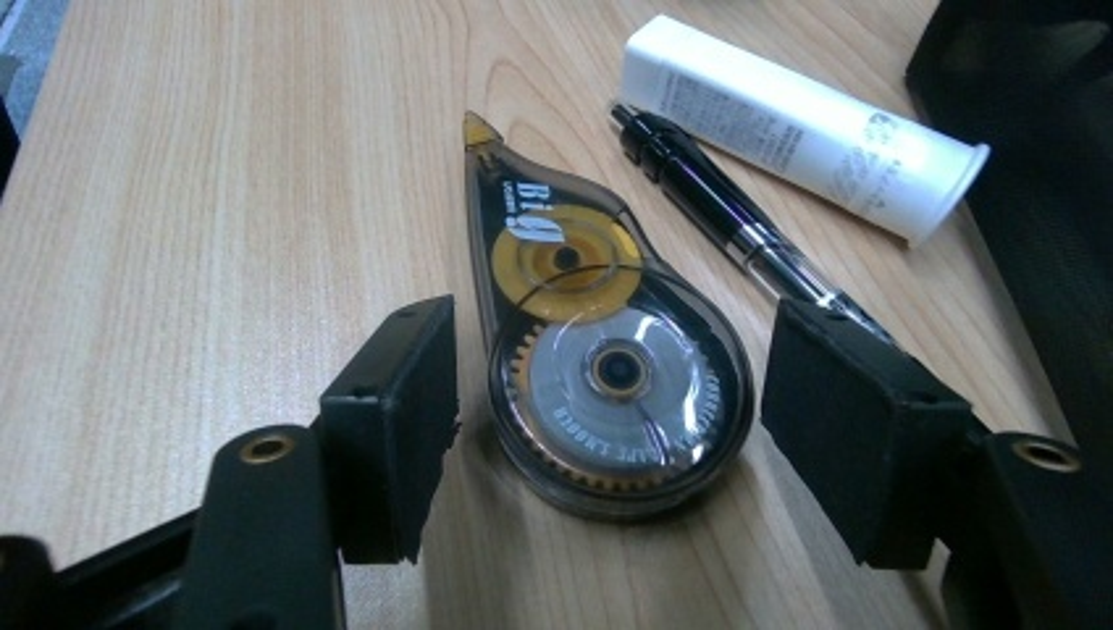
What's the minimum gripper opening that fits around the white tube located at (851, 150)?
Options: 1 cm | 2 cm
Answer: 2 cm
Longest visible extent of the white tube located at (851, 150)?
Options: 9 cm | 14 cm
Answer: 9 cm
